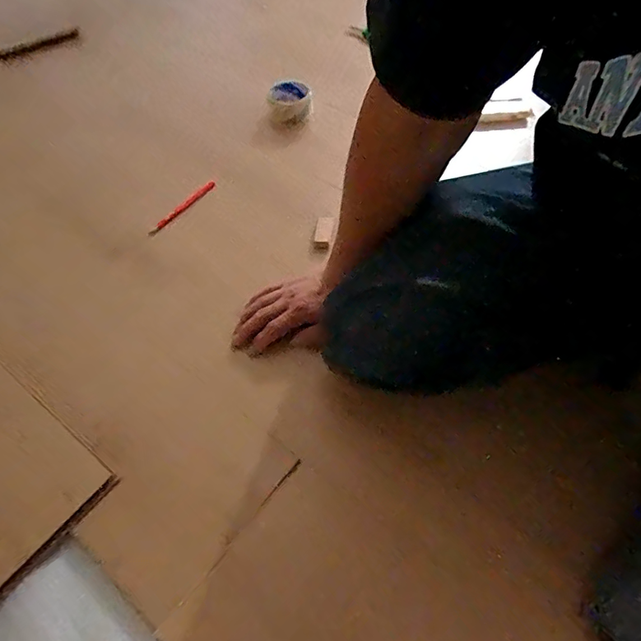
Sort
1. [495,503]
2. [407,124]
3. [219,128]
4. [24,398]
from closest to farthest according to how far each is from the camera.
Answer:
1. [407,124]
2. [495,503]
3. [24,398]
4. [219,128]

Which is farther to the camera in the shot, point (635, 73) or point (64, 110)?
point (64, 110)

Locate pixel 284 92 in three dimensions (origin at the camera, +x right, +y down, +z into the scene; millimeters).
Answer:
(-71, -455, 879)

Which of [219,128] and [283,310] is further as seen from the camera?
[219,128]

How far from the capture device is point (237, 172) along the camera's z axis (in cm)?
82.8

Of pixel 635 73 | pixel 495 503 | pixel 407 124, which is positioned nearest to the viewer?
pixel 635 73

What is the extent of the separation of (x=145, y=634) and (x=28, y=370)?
30.8 cm

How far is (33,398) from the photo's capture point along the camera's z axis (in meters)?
0.53

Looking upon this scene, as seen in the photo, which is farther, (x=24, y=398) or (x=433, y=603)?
(x=24, y=398)

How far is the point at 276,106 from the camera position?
880 mm

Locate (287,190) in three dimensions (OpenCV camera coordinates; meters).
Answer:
(-0.069, -0.272, 0.925)

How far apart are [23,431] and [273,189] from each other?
606 millimetres

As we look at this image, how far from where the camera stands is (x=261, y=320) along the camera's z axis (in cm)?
58.2

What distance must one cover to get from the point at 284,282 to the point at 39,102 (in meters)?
0.35

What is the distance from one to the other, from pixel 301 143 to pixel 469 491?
736mm

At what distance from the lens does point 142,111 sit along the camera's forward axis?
64.2 cm

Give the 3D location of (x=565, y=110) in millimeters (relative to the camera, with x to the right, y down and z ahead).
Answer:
(154, -133, 279)

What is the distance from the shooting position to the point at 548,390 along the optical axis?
0.44 metres

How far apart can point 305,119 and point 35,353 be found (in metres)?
0.67

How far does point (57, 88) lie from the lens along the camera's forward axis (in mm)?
491

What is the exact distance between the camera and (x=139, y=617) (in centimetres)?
45.7

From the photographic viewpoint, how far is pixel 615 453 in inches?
16.01

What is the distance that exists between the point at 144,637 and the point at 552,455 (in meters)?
0.43
